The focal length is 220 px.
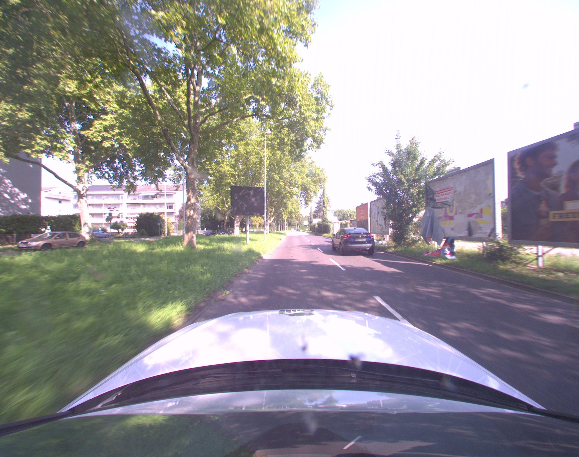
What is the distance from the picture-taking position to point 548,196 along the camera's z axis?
558 centimetres

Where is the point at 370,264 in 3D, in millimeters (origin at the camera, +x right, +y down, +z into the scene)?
(2954, 1434, 8357)

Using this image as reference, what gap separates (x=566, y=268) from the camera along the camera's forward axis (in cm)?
519

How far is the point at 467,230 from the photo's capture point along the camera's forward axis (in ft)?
26.8

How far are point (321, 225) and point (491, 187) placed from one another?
4246 centimetres

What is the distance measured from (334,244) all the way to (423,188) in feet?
19.7

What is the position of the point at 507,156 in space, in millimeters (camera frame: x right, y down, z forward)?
(6504, -2137, 6586)

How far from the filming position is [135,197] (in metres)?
63.1

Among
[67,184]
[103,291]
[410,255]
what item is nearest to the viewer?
[103,291]

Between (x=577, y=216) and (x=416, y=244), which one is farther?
(x=416, y=244)

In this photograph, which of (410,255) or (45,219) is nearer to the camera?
(410,255)

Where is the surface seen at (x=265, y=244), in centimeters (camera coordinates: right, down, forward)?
(-207, 121, 1569)

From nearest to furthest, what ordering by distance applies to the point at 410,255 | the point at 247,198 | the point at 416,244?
the point at 410,255 < the point at 416,244 < the point at 247,198

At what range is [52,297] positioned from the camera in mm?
3502

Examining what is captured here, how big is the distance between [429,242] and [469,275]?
4.58 m

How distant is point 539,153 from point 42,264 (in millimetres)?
13511

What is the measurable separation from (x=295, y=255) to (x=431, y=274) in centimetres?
664

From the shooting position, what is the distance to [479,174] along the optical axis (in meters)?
7.70

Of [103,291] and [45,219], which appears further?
[45,219]

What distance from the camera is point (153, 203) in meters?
62.8

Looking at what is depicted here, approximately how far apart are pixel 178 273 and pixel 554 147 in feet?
32.5

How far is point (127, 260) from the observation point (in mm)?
6664

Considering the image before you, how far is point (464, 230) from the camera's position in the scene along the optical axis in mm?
8486
